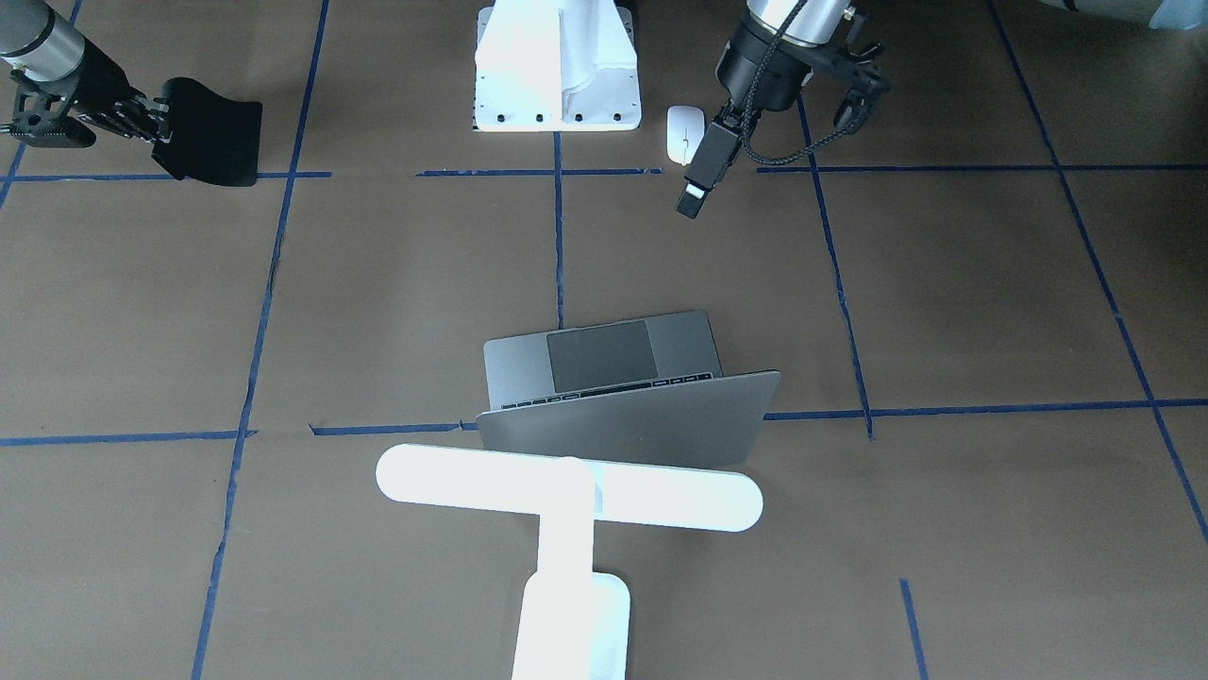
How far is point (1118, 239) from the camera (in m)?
1.00
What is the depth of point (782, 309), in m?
0.92
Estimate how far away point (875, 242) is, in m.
0.97
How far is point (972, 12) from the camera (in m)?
1.19
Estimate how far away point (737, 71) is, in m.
0.54
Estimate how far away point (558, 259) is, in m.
0.93
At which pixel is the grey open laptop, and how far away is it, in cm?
(661, 395), 64.1 cm
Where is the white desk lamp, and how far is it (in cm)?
(574, 625), 41.7 cm
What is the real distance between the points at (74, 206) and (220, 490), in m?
0.50
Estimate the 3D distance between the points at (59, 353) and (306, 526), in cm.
41.4
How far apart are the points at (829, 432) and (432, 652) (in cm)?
54.6
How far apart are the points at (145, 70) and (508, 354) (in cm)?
78.4
